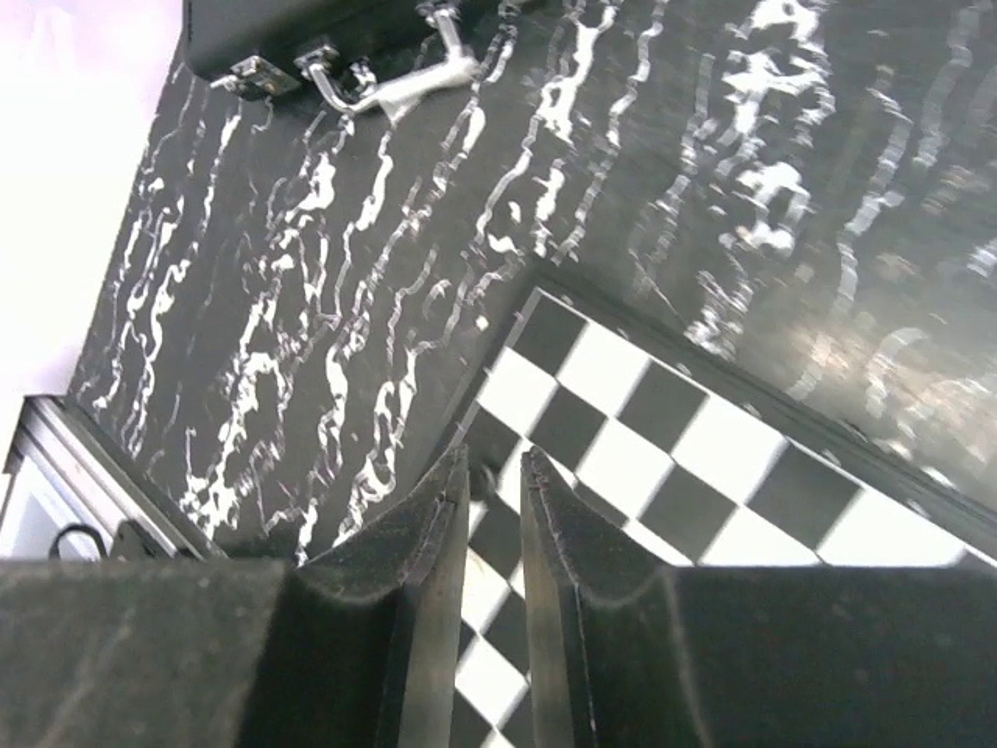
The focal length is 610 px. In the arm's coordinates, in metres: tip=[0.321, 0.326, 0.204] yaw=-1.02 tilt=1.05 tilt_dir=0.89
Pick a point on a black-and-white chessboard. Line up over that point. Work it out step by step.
Black-and-white chessboard: pixel (714, 471)
Going straight down, the gripper lands at: (668, 450)
Gap right in the picture ≈ 0.021 m
Gap up in the picture ≈ -0.009 m
Picture right, in the arm's axes = (cos(yaw), sin(yaw)) = (cos(-1.02), sin(-1.02)) = (0.523, -0.852)
Picture up, in the arm's axes = (-sin(yaw), cos(yaw)) = (0.852, 0.523)
Move = gap right × picture right + gap up × picture up = 0.021 × (0.523, -0.852) + (-0.009) × (0.852, 0.523) = (0.003, -0.023) m
Goal = tip + move = (0.321, 0.326) + (0.003, -0.023) = (0.324, 0.303) m
Distance to move = √(0.003² + (-0.023)²) = 0.023 m
Lined up already (within 0.02 m)? 0.023 ≥ 0.02, so no
